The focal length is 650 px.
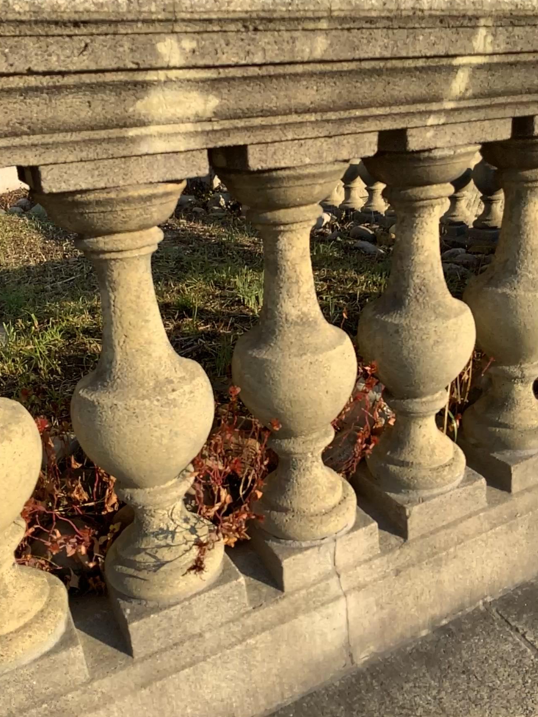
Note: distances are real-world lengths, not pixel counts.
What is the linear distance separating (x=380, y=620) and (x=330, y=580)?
0.15 metres

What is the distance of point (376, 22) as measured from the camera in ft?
2.49

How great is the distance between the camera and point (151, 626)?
0.98 meters

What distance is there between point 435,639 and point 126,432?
2.35 feet

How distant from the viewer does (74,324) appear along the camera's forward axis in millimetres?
2001

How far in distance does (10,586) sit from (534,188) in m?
1.06

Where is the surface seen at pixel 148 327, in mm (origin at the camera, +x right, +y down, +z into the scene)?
(-167, -43, 899)

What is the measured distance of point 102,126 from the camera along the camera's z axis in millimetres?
712

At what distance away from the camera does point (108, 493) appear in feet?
3.70

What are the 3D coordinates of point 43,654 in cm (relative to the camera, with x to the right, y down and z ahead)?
(-32, 41, 92)

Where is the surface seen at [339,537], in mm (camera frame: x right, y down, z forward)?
(121, 305, 1113)

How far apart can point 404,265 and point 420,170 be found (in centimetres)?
17

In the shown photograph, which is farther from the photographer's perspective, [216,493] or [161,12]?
[216,493]

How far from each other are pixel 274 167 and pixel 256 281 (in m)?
1.32

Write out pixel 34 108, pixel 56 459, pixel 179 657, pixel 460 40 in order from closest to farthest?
pixel 34 108
pixel 460 40
pixel 179 657
pixel 56 459

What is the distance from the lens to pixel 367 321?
1.15 metres

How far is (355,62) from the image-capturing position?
779mm

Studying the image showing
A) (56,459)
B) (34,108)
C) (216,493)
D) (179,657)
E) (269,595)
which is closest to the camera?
(34,108)

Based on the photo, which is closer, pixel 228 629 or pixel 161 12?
pixel 161 12

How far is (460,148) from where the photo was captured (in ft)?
3.32

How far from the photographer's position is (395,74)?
83 centimetres

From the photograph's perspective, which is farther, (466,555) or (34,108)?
(466,555)

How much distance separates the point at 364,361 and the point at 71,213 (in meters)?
0.65
